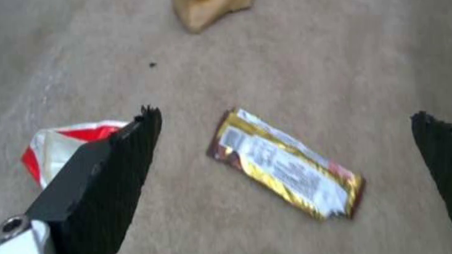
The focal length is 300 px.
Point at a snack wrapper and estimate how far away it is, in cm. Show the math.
Location: (311, 182)
Edges: (217, 128), (356, 206)
Span in the image = sqrt((356 - 217)^2 + (206 - 128)^2) = 159 px
Real span: about 20.3 cm
Distance from the camera = focal length * real span / span in the image = 300 * 20.3 / 159 = 38.3 cm
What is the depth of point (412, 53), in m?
0.51
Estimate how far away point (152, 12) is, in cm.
58.6
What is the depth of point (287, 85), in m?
0.48
